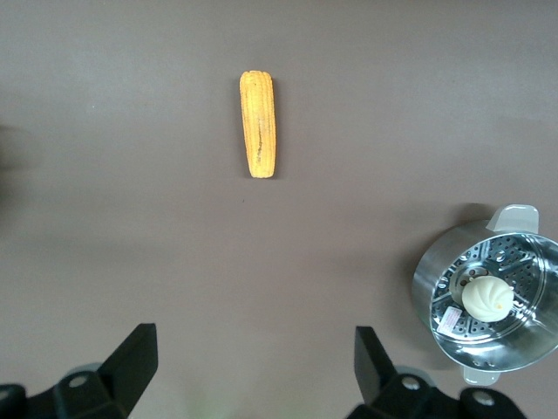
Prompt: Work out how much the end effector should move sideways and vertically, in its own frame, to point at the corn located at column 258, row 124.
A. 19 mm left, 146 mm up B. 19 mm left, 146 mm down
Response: A. 19 mm left, 146 mm up

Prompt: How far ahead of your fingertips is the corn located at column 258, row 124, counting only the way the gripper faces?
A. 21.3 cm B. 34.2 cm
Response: B. 34.2 cm

